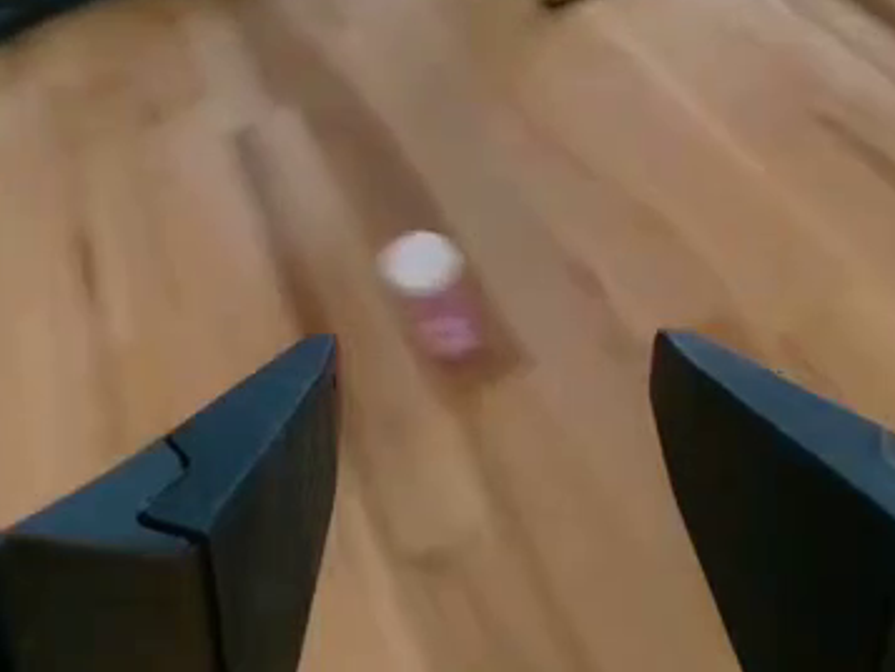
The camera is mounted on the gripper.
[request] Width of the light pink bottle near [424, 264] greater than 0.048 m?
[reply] Nope.
